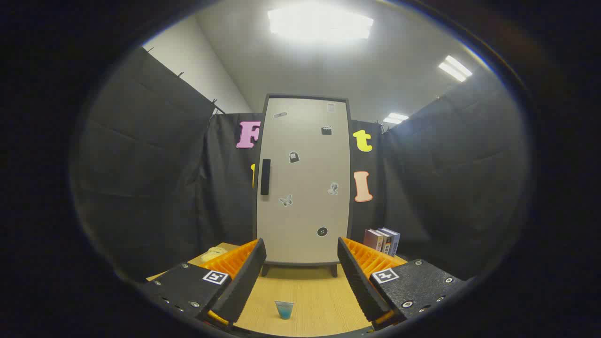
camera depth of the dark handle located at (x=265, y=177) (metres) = 0.543
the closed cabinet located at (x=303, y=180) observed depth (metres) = 0.566
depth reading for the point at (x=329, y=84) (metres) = 2.198
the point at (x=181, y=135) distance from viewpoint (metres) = 1.026
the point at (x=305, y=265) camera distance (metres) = 0.523
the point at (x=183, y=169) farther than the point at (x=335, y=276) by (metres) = 0.549
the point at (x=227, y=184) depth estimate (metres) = 1.277
